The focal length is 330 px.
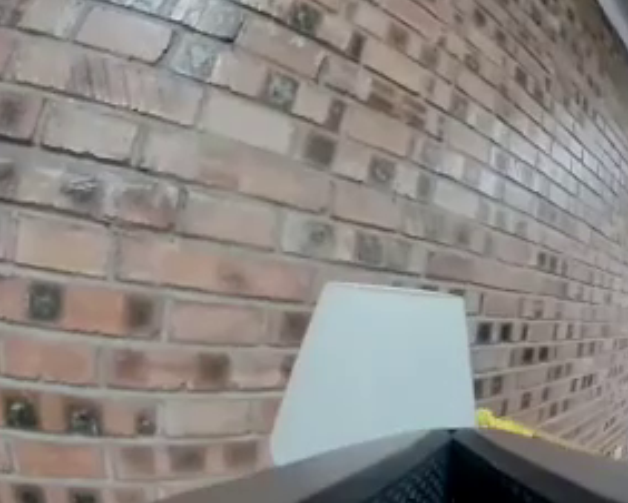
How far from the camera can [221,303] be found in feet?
1.400

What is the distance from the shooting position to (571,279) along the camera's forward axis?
2.416ft

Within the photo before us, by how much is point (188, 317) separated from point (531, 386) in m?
0.766

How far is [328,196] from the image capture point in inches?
18.63

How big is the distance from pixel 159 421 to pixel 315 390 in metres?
0.241

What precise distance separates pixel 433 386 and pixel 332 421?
88 millimetres

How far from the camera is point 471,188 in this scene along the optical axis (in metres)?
0.574

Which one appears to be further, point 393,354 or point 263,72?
point 263,72

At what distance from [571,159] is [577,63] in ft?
1.158

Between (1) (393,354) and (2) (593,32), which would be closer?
(1) (393,354)

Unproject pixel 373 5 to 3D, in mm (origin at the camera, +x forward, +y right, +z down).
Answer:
(482, 68, -402)

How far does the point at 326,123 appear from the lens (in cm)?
46.8

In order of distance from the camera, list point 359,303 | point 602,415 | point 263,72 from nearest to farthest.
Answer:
point 359,303, point 263,72, point 602,415

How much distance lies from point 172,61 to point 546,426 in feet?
3.698

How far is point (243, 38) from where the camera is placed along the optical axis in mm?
419

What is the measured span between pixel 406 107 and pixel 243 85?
25.5 cm

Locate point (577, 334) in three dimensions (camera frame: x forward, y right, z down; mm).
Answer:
(762, 757, 256)

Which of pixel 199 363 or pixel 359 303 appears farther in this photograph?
pixel 199 363

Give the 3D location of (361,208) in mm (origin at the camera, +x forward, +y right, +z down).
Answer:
(494, 68, -64)

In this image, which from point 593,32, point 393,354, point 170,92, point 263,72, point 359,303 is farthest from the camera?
point 593,32

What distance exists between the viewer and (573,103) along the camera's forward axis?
73.2 centimetres

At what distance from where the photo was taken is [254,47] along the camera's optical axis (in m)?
0.426

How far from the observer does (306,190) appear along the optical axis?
1.516 feet
